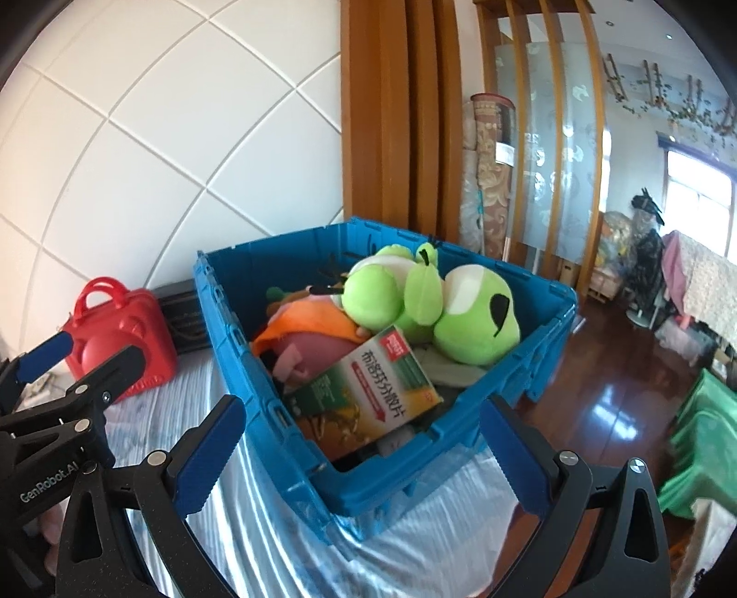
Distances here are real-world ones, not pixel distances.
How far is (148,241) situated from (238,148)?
360 millimetres

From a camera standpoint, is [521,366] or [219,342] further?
[219,342]

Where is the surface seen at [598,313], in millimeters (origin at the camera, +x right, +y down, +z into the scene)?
(2519, 21, 2264)

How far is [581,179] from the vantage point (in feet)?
2.79

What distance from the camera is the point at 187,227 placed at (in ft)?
2.16

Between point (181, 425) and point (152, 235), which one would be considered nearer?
point (181, 425)

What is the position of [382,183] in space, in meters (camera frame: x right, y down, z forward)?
(0.062, -0.398, 0.825)

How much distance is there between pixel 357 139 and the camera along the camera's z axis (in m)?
0.72

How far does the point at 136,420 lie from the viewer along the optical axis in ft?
1.45

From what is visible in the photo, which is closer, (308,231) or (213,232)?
(308,231)

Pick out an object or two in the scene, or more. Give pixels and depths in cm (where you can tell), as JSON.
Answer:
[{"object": "green stool", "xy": [700, 433]}, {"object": "green medicine box", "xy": [383, 391], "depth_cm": 23.0}, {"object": "red bear-faced case", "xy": [115, 331]}, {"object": "green frog plush", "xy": [433, 304], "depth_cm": 24.7}, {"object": "blue plastic crate", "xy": [221, 313], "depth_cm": 26.0}]

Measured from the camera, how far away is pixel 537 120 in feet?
2.97

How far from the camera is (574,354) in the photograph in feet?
5.72

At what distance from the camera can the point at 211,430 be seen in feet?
0.28

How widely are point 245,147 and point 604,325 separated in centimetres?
312.9

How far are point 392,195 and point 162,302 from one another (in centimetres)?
72.6

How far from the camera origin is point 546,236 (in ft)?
3.66

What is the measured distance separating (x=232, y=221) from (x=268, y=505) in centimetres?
71.3
